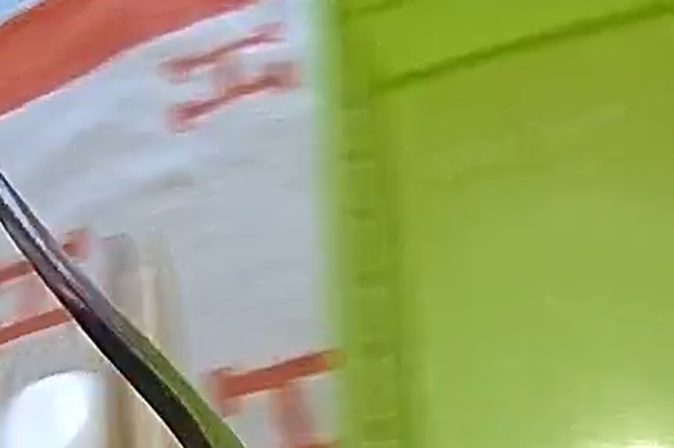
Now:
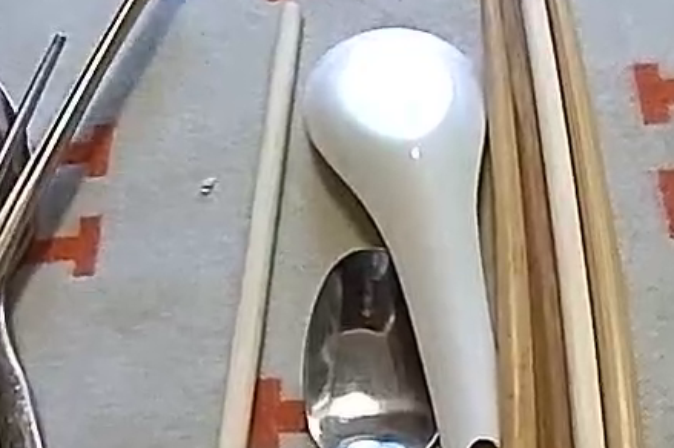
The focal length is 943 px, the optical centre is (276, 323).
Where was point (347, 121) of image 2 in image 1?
out of view
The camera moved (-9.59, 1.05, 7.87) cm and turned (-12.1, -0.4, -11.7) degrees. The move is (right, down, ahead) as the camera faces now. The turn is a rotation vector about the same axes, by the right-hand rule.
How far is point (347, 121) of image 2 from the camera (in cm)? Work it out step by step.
Match in image 1: out of view, so can't triangulate
Depth ≈ 19.6 cm
